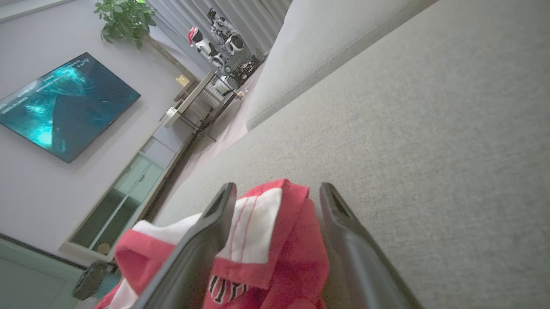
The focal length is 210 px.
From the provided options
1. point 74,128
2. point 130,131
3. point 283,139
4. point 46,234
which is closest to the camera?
point 283,139

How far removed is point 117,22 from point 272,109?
3.298 metres

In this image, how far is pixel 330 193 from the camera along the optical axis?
103 millimetres

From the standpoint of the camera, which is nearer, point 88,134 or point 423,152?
point 423,152

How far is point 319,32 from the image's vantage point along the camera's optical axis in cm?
57.3

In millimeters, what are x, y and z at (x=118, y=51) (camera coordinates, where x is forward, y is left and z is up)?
(2698, 2066, 1574)

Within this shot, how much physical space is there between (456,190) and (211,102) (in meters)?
3.643

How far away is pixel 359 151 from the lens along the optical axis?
180 mm

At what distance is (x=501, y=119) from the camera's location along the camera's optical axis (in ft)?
0.388

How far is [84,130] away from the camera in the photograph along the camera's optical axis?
6.709 ft

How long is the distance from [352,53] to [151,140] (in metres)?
2.374

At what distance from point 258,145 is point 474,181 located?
27.6 centimetres

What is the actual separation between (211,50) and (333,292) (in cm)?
386.4

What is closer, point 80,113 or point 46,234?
point 46,234

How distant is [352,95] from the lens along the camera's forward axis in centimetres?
24.1

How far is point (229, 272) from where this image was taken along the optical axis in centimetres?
11.8

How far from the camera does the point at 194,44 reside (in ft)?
10.678

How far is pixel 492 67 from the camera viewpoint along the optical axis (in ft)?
0.460

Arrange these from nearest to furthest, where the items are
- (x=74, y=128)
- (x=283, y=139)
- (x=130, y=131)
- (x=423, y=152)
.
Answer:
1. (x=423, y=152)
2. (x=283, y=139)
3. (x=74, y=128)
4. (x=130, y=131)

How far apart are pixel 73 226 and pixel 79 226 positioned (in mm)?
200

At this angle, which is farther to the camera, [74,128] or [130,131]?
[130,131]

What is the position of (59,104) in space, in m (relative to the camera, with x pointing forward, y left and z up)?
(1.958, 2.091, 0.649)

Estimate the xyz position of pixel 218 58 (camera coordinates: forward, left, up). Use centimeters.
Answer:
(333.5, 90.7, 179.0)
